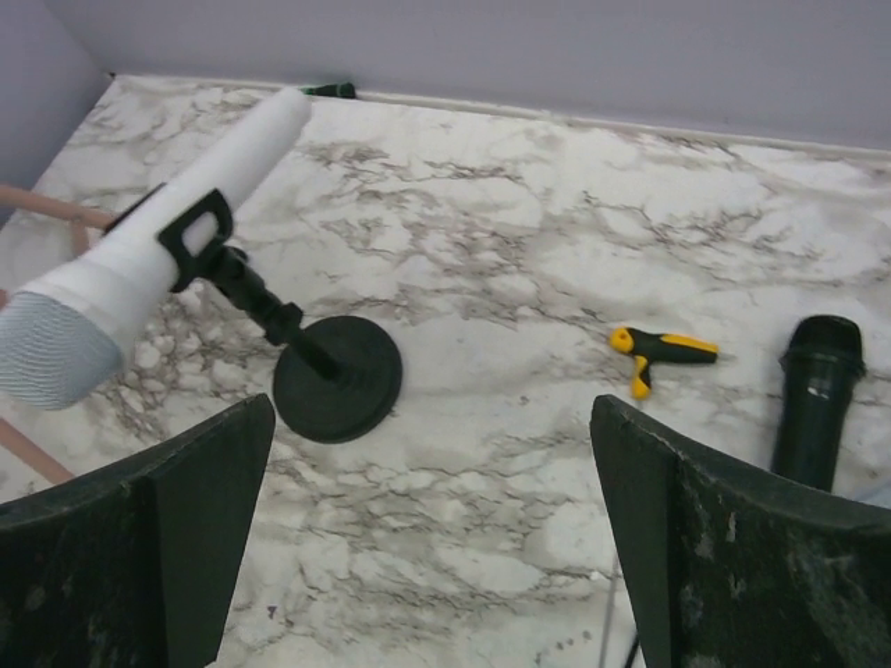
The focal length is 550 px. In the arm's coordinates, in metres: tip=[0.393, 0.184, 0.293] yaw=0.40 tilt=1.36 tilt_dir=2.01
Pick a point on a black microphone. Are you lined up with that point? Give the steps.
Black microphone: pixel (824, 368)
Spot straight below the gripper: (514, 542)
Gap right in the picture ≈ 0.216 m
Gap up in the picture ≈ 0.094 m
Picture right, in the arm's axes = (cos(yaw), sin(yaw)) = (cos(0.40), sin(0.40)) = (0.921, 0.389)
Picture up, in the arm's axes = (-sin(yaw), cos(yaw)) = (-0.389, 0.921)
Move = gap right * picture right + gap up * picture up = 0.216 * (0.921, 0.389) + 0.094 * (-0.389, 0.921) = (0.162, 0.171) m
Target = tip + move = (0.393, 0.184) + (0.162, 0.171) = (0.555, 0.355) m
Distance to move = sqrt(0.162^2 + 0.171^2) = 0.236 m
Lined up (within 0.02 m)? 0.236 >= 0.02, so no
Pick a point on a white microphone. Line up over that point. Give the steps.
White microphone: pixel (73, 323)
Spot straight below the gripper: (514, 542)
Gap right in the picture ≈ -0.142 m
Gap up in the picture ≈ 0.050 m
Picture right, in the arm's axes = (cos(yaw), sin(yaw)) = (cos(0.40), sin(0.40)) = (0.921, 0.389)
Picture up, in the arm's axes = (-sin(yaw), cos(yaw)) = (-0.389, 0.921)
Move = gap right * picture right + gap up * picture up = -0.142 * (0.921, 0.389) + 0.050 * (-0.389, 0.921) = (-0.150, -0.009) m
Target = tip + move = (0.393, 0.184) + (-0.150, -0.009) = (0.243, 0.175) m
Distance to move = sqrt((-0.150)^2 + (-0.009)^2) = 0.150 m
Lined up to begin with (within 0.02 m)? 0.150 >= 0.02, so no
